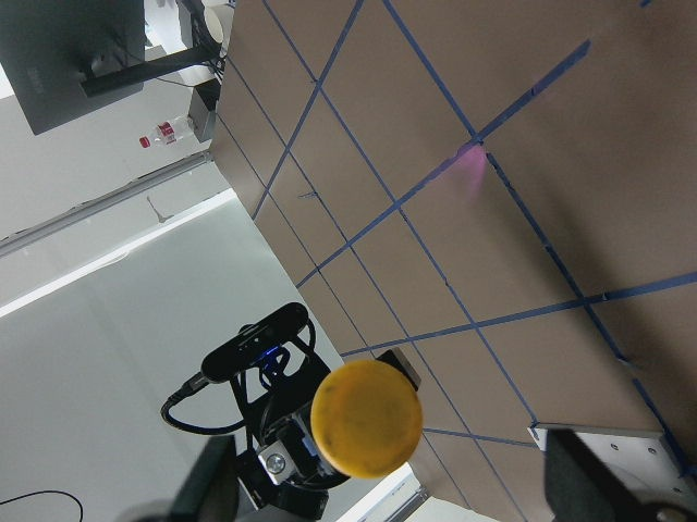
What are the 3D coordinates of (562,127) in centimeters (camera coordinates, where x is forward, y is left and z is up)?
(52.5, -22.0, 13.9)

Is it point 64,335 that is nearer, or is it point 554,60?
point 554,60

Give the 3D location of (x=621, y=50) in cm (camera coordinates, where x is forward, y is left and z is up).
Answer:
(44.0, -23.6, 18.4)

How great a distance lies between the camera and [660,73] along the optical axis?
42.5cm

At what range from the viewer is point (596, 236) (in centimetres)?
56.0

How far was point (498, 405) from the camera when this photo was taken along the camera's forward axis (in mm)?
909

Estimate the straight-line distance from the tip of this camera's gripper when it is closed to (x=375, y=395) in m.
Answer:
0.034

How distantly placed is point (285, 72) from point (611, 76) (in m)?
0.606

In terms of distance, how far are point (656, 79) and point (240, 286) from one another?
2175 millimetres

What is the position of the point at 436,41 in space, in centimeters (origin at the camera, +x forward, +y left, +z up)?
(60.3, -10.2, 26.2)

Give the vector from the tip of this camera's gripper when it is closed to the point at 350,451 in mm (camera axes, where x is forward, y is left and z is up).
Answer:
(23, 12, -11)

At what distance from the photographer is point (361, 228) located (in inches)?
38.90

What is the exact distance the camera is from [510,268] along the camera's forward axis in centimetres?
70.0

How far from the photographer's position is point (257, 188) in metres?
1.340

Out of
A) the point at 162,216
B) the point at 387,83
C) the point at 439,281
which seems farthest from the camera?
the point at 162,216

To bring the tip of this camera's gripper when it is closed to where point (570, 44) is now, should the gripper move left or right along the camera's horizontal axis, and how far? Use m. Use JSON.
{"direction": "right", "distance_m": 0.194}

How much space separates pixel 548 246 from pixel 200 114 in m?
1.081

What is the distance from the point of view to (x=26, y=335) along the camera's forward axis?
2159 mm

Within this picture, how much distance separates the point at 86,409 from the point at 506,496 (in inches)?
70.79

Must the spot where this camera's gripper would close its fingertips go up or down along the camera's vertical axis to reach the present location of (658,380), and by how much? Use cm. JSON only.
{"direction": "down", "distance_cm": 8.2}

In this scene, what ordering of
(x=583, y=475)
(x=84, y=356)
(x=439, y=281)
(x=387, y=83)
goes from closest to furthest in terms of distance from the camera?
(x=583, y=475) → (x=387, y=83) → (x=439, y=281) → (x=84, y=356)

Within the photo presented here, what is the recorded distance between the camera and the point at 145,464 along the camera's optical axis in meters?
2.125

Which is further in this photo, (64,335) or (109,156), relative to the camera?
(109,156)

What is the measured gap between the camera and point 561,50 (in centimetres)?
48.5

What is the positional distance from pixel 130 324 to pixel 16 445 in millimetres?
633

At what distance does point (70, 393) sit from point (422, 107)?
2.085m

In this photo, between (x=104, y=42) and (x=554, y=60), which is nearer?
(x=554, y=60)
